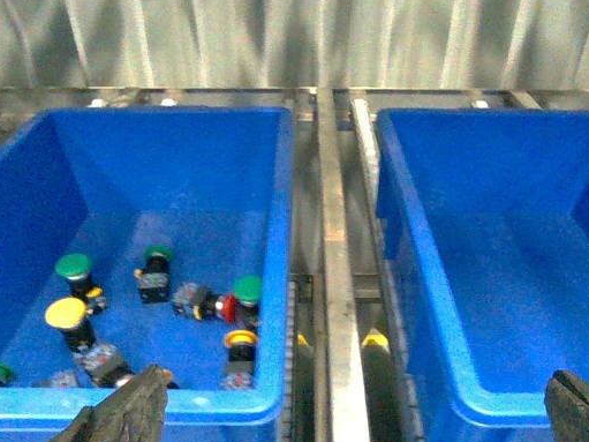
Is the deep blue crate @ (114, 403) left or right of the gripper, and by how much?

Around 0.044 m left.

